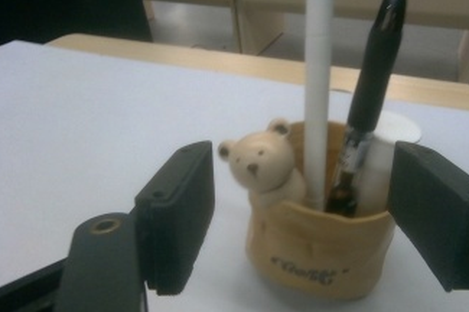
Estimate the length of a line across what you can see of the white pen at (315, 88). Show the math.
Physical span ≈ 1.1 cm
Endpoints: (304, 88), (327, 89)
Apparent span = sqrt((327 - 304)^2 + (89 - 88)^2) = 23 px
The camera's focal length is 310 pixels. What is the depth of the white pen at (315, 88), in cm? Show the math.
Distance from the camera = focal length * physical span / apparent span = 310 * 1.1 / 23 = 14.8 cm
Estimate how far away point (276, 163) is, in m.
0.126
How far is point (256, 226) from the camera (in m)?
0.160
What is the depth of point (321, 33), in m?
0.145
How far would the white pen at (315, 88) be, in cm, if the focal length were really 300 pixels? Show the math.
Distance from the camera = focal length * physical span / apparent span = 300 * 1.1 / 23 = 14.3 cm
